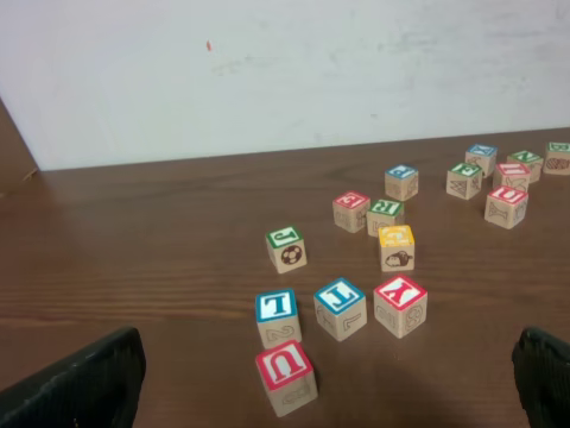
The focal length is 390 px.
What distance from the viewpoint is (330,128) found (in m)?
0.605

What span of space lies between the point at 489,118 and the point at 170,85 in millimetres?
490

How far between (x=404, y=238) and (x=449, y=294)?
0.061 metres

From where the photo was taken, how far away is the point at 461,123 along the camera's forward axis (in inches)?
22.38

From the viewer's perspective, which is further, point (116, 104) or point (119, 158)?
point (119, 158)

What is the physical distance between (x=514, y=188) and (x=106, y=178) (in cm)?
58.4

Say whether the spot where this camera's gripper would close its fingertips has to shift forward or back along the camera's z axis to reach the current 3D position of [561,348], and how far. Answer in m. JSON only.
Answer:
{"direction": "back", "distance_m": 0.022}

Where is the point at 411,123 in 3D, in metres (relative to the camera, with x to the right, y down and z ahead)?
(0.196, -0.141, 0.580)

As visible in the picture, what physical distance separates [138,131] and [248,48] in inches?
9.12

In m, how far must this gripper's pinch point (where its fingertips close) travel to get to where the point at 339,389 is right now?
0.191

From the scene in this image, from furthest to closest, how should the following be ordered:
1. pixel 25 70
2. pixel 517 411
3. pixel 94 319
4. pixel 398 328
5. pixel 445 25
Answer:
pixel 25 70 → pixel 445 25 → pixel 94 319 → pixel 398 328 → pixel 517 411

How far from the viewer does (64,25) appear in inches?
22.92

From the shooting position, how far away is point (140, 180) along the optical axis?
2.025ft

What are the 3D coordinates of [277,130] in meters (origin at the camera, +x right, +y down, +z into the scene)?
(-0.010, -0.133, 0.619)

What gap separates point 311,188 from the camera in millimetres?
508

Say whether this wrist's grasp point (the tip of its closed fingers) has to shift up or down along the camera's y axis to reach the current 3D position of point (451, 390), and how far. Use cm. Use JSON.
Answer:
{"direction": "down", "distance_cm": 8.4}

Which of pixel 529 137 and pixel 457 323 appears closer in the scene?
pixel 457 323

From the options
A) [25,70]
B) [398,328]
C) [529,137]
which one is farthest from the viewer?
[25,70]

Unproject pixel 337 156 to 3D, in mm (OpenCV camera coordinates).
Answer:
(81, -87, 580)

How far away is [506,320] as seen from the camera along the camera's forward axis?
281 millimetres

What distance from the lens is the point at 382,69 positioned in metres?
0.546

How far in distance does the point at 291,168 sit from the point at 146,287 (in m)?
0.269

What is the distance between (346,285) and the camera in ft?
0.994

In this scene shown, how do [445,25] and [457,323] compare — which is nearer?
[457,323]

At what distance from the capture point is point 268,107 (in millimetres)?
601

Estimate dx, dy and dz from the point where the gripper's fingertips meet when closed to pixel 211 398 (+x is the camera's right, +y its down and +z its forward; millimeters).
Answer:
(-60, 95, 181)

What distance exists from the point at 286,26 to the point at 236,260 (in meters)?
0.339
